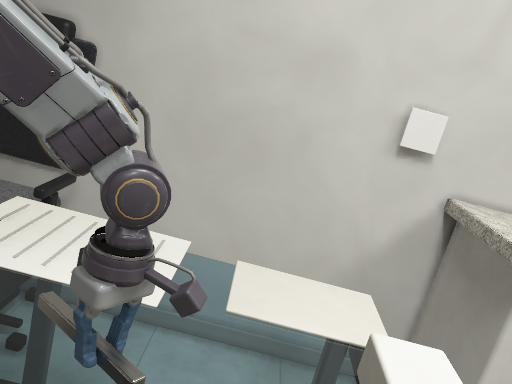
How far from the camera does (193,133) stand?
6.342 feet

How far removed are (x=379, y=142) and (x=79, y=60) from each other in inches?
65.95

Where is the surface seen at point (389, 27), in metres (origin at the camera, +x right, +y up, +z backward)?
(0.524, 0.645, -1.795)

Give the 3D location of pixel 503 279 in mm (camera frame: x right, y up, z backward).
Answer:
(825, -292, -1524)

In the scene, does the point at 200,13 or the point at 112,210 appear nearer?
the point at 112,210

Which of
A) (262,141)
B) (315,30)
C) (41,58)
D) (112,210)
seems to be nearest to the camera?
(41,58)

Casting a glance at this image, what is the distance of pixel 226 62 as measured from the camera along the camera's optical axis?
1856mm

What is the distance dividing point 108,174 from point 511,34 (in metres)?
1.877

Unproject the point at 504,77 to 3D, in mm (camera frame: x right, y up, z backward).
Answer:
(988, 455, -1819)

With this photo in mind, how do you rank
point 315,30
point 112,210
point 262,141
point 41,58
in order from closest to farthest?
1. point 41,58
2. point 112,210
3. point 315,30
4. point 262,141

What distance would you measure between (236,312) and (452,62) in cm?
142.4

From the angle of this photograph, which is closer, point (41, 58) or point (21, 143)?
point (41, 58)

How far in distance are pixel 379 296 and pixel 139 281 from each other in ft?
5.923

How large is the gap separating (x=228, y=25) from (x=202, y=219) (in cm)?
82.0

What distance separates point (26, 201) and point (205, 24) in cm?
101.6

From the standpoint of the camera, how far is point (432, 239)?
6.547ft

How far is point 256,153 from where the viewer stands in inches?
76.41

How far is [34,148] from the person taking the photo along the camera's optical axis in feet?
6.401

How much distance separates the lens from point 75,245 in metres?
1.034

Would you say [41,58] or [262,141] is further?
[262,141]

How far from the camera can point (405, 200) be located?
1959mm

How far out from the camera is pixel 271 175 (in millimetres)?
1961

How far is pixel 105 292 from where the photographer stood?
1.387ft
